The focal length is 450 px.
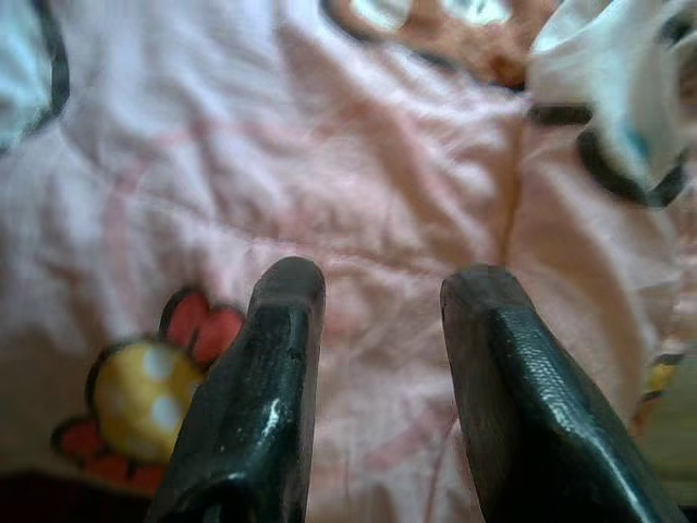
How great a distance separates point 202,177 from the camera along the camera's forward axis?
8.71 inches

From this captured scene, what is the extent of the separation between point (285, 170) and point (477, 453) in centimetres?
18.1

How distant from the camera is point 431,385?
0.625 ft

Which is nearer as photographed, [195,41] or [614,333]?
[614,333]

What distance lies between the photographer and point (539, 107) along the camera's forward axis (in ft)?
0.68

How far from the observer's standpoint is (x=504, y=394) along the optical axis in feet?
0.20

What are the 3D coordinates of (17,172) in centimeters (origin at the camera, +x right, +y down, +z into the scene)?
(-15.8, -4.2, 20.7)

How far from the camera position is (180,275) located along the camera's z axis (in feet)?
0.65

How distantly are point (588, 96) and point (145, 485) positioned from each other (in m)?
0.27

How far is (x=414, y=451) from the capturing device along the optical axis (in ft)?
0.60

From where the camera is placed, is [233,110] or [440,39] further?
[440,39]

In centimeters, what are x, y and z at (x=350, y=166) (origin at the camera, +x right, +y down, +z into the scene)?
(-0.1, -5.0, 23.2)

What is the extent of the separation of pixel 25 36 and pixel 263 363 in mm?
284

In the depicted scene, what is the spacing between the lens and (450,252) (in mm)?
209

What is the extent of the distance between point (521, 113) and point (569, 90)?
6.5 cm

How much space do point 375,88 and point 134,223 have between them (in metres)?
0.15

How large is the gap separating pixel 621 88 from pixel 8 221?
0.28m

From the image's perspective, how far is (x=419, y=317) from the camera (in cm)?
20.2

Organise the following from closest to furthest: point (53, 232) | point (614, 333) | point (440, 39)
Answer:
1. point (614, 333)
2. point (53, 232)
3. point (440, 39)

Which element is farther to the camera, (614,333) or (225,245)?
(225,245)

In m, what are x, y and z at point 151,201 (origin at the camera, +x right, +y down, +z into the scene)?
(-0.096, -0.029, 0.210)

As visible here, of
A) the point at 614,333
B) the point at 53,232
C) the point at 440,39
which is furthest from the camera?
the point at 440,39

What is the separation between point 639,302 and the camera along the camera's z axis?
0.17 meters
